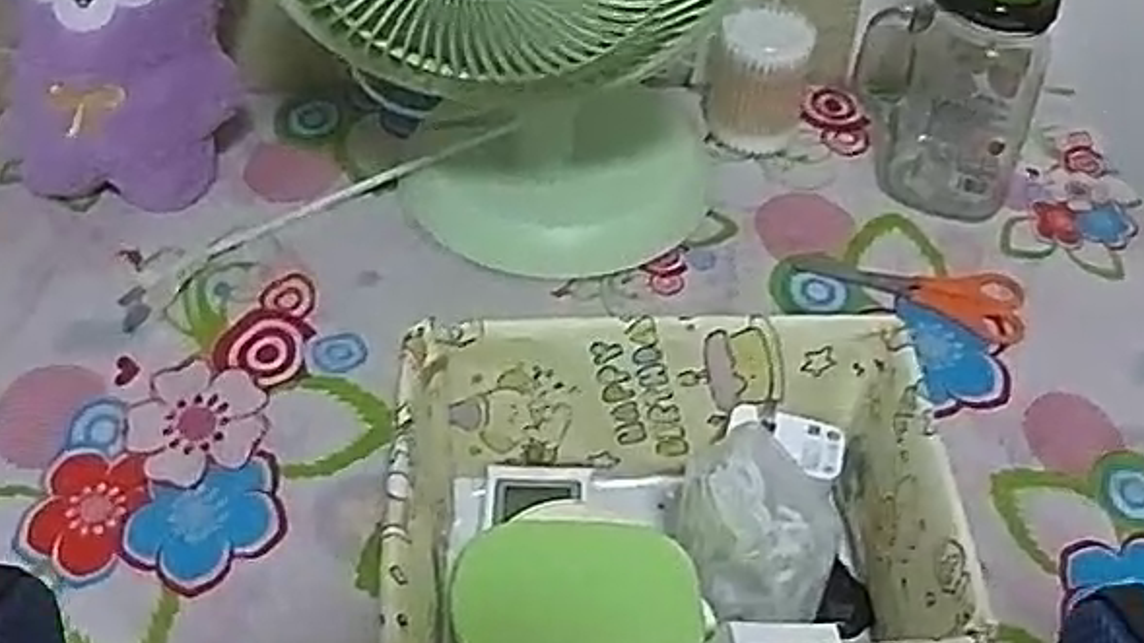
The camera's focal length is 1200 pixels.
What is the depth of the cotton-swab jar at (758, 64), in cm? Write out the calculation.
Real size ≈ 8.6 cm
Opposite edges: (754, 152), (761, 7)
Size in the image = √((761 − 754)² + (152 − 7)²) = 145 px
Depth = focal length × real size ÷ size in the image = 1200 × 8.6 ÷ 145 = 71.2 cm
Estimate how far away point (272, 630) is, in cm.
45.7
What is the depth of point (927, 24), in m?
0.610
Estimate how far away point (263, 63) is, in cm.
72.8
